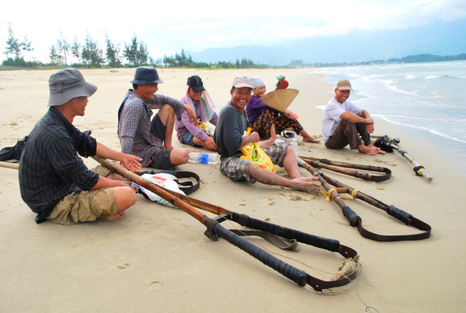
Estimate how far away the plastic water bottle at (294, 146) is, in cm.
488.7
